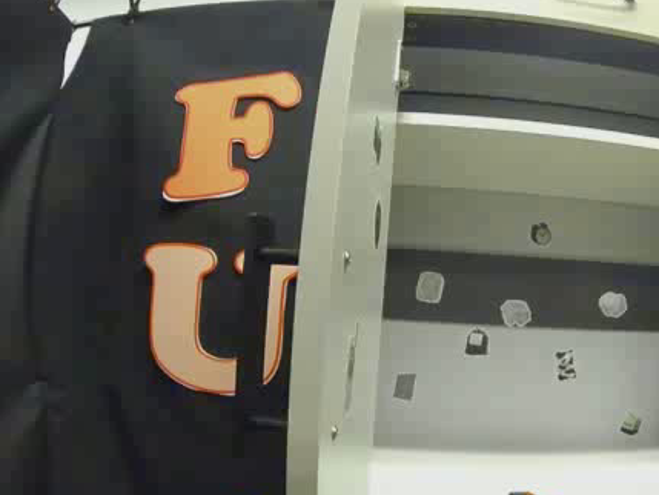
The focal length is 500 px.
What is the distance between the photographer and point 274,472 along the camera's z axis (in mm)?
909

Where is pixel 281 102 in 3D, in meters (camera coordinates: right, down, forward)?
(-0.112, -0.370, 1.059)

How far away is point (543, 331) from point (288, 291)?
0.48m

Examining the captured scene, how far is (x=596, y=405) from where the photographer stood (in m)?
0.71

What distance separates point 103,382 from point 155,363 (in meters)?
0.16

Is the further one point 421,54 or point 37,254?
point 37,254

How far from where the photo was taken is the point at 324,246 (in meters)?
0.21

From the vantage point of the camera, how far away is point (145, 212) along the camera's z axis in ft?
3.46

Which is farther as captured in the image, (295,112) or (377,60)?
(295,112)

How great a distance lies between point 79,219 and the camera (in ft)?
3.49

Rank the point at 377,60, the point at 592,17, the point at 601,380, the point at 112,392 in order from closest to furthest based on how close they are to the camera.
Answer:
the point at 377,60 → the point at 592,17 → the point at 601,380 → the point at 112,392

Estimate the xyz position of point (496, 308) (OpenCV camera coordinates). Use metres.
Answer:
(0.278, 0.114, 0.779)

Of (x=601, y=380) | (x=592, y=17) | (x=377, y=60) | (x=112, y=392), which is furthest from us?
(x=112, y=392)

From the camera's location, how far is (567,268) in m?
0.76

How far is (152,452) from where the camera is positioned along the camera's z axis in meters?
0.96

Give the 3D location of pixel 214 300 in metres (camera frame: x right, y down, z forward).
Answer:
(-0.238, 0.120, 0.984)

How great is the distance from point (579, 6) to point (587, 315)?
1.819 ft

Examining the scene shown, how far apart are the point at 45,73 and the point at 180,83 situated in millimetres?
380

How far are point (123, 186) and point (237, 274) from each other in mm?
383

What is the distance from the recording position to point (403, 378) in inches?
30.99

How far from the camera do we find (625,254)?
0.73m

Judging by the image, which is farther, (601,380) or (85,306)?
(85,306)

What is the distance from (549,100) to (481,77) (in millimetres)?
145
